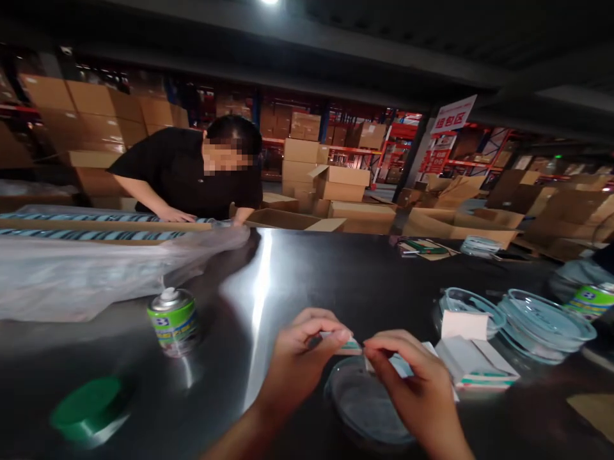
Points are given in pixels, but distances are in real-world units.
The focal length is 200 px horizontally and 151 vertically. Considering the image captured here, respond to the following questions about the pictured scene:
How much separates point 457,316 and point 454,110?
15.762 feet

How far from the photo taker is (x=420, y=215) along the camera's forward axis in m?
1.729

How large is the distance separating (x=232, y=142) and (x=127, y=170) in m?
0.416

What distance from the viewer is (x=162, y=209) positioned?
2.818 ft

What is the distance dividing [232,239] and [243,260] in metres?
0.137

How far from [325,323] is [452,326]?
14.92 inches

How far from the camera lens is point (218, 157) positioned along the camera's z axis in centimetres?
72.3

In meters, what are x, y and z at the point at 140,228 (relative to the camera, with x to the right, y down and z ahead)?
(-0.576, -0.009, 0.748)

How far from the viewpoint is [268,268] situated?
3600 mm

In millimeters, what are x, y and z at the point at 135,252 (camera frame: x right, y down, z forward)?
(-425, 73, 542)

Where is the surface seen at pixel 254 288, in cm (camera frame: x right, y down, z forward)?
(-80.2, 121.8, 327.7)

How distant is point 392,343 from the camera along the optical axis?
0.214m

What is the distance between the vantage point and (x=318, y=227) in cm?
178.5

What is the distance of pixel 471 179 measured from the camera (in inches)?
139.25

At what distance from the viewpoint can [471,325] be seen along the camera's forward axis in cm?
42.8

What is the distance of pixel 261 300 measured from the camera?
316.9cm
